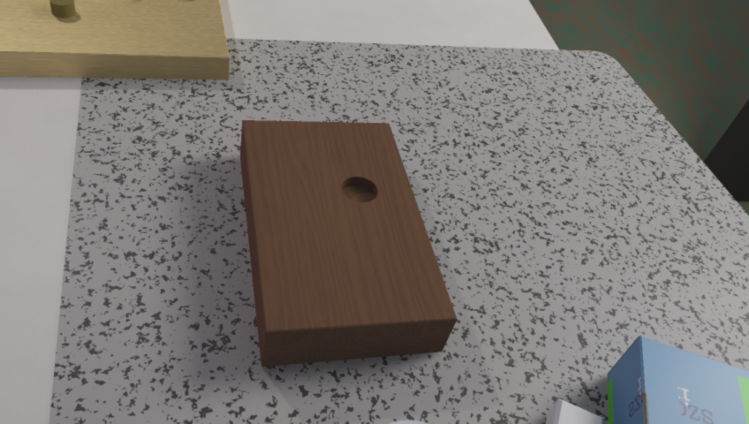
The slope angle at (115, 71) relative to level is 90°.
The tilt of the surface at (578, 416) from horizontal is 0°.
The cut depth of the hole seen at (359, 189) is 6 mm.
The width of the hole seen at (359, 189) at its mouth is 18 mm.
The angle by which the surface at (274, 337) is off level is 90°.
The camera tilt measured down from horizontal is 44°.
